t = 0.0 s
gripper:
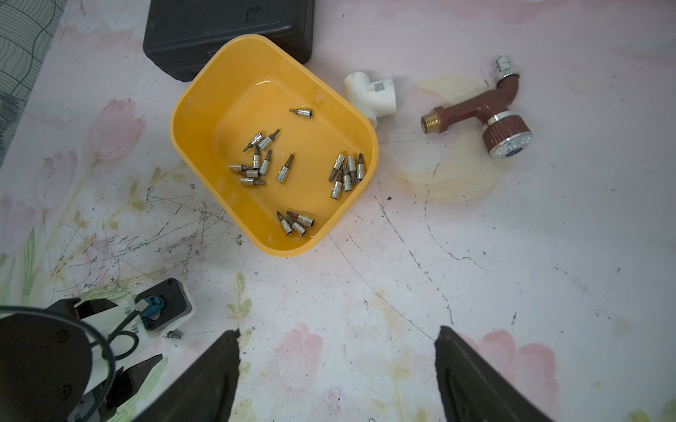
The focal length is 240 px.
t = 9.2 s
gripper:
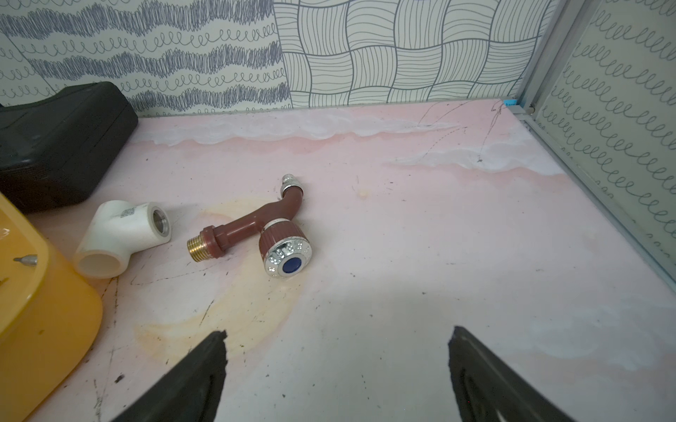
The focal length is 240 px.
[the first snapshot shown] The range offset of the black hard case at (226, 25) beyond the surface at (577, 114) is 0.04 meters.
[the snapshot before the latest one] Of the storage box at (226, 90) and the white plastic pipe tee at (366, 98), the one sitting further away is the storage box.
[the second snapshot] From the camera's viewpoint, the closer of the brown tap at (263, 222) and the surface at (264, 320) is the surface at (264, 320).
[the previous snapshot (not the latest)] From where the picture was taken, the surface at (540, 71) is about 0.27 meters away.
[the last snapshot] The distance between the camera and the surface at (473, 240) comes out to 0.21 meters.
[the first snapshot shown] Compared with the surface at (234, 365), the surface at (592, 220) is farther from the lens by 0.14 meters.
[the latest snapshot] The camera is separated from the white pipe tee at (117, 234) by 0.20 meters.
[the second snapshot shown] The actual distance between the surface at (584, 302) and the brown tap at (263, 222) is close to 0.25 meters.
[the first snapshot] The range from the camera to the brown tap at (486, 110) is 0.25 meters.
